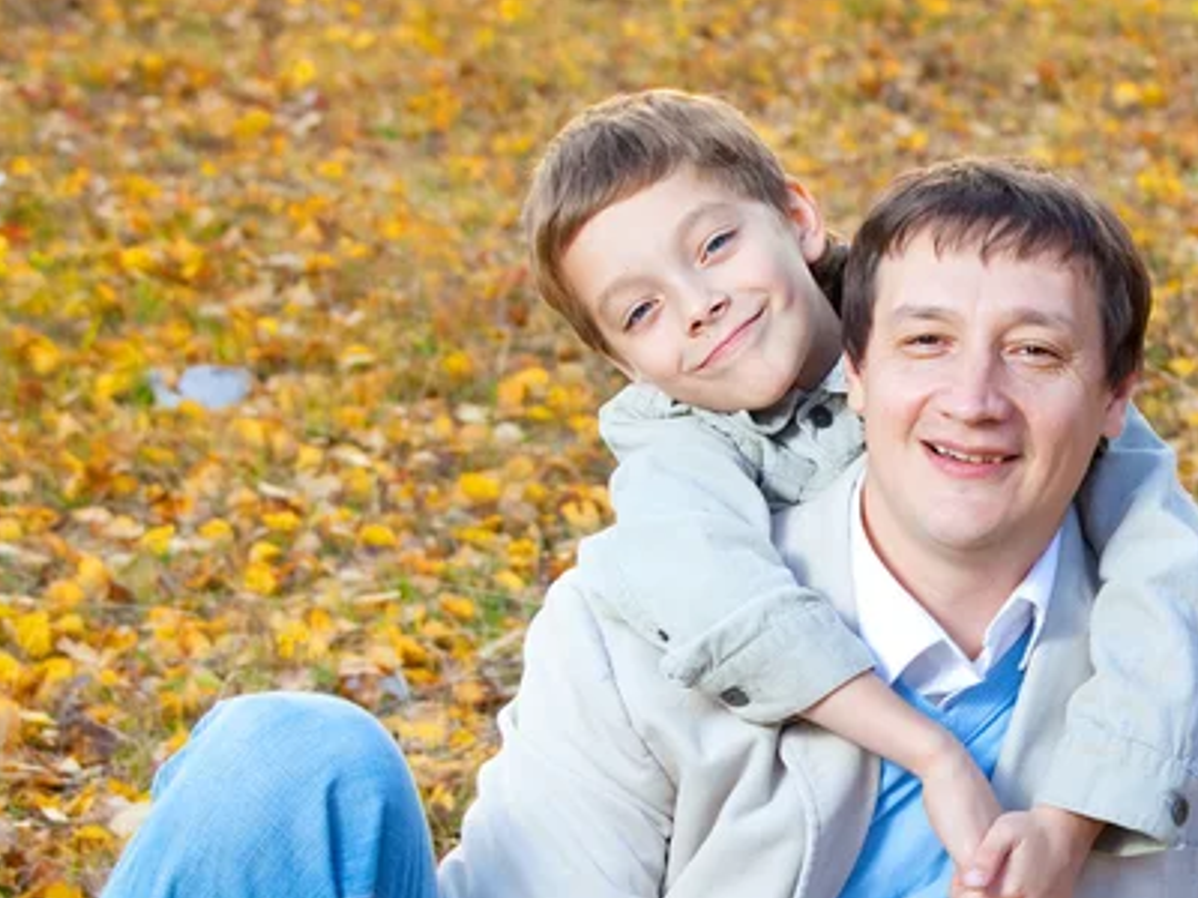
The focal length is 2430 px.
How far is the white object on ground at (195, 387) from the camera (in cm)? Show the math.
Opposite edges: (150, 381), (252, 388)
True span ~ 26.1 cm
Span in the image = sqrt((252 - 150)**2 + (388 - 381)**2) = 102 px
Distance from the camera = focal length * true span / span in the image = 2430 * 26.1 / 102 = 621.8 cm
